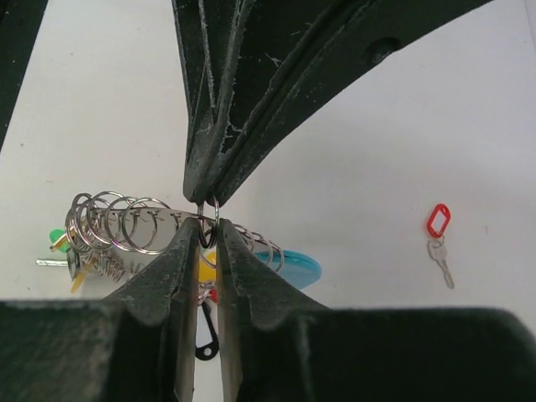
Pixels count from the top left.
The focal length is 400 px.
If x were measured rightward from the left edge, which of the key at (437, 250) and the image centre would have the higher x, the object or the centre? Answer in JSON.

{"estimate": "the object"}

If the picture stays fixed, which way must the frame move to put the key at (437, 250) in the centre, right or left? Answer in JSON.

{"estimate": "right"}

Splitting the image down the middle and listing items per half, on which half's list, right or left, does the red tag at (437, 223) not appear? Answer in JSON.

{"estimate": "left"}

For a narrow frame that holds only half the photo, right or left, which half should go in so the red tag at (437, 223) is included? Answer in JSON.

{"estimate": "right"}

